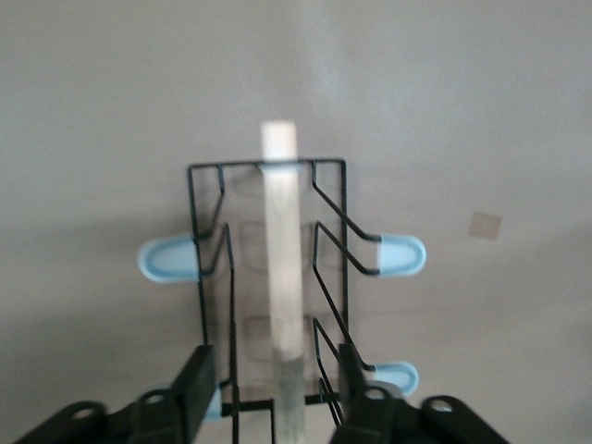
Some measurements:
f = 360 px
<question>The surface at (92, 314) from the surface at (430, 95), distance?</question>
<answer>14.1 inches or so.</answer>
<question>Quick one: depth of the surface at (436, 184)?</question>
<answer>13.0 inches or so.</answer>
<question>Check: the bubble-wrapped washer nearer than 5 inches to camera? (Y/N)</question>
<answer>The camera can't see the bubble-wrapped washer from here.</answer>
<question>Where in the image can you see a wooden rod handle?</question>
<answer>(282, 260)</answer>
